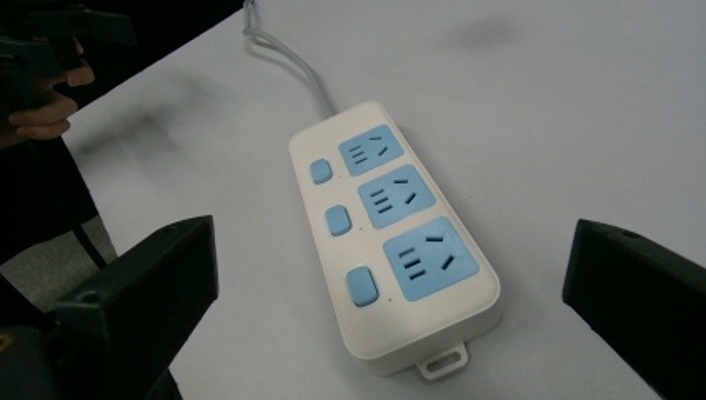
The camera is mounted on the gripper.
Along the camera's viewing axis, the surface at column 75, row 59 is 14 inches out.
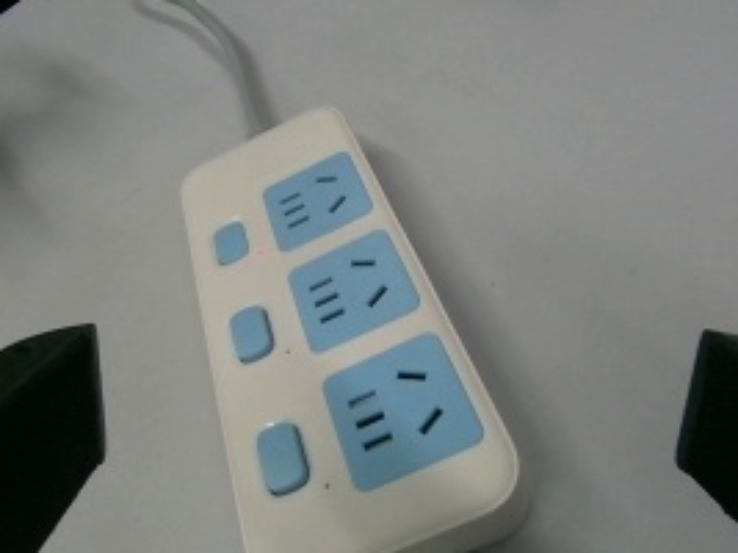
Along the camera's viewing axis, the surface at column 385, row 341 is 6 inches out.
